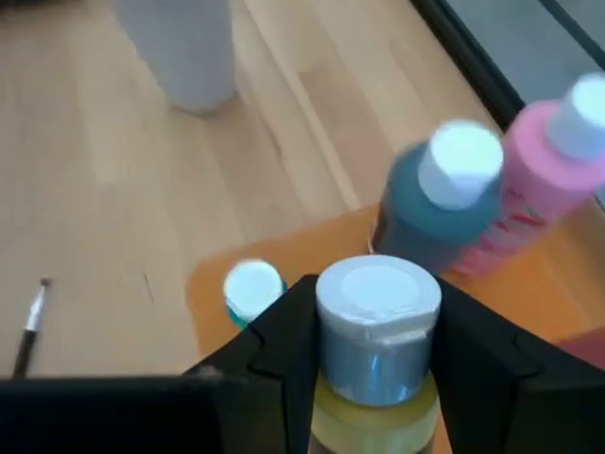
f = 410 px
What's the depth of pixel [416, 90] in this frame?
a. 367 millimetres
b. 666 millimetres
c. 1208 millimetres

a

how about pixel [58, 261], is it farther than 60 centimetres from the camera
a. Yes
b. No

b

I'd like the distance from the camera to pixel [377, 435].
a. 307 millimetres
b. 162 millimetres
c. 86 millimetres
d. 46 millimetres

c

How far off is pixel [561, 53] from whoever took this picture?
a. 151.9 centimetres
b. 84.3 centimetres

a

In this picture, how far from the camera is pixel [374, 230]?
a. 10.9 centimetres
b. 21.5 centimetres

b

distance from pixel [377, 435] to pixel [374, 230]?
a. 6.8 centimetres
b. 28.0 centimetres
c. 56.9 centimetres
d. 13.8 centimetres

d

